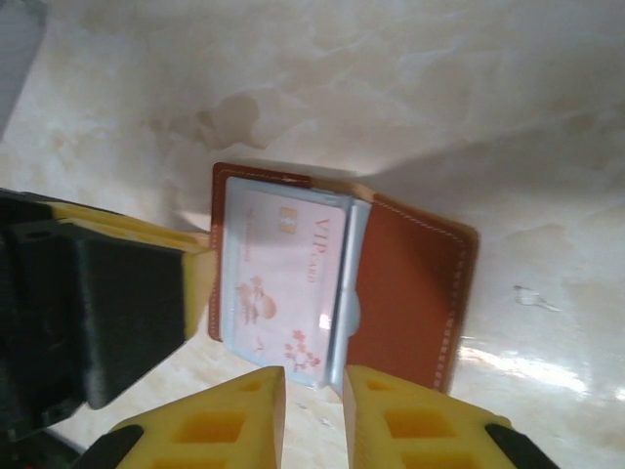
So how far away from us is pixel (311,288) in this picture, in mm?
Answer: Roughly 180mm
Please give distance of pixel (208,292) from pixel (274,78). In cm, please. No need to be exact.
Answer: Roughly 10cm
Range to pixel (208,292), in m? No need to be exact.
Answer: Roughly 0.16m
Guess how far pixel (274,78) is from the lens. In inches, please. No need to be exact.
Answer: Roughly 7in
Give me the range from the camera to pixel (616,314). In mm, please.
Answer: Roughly 141mm
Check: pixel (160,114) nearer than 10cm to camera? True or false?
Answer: False
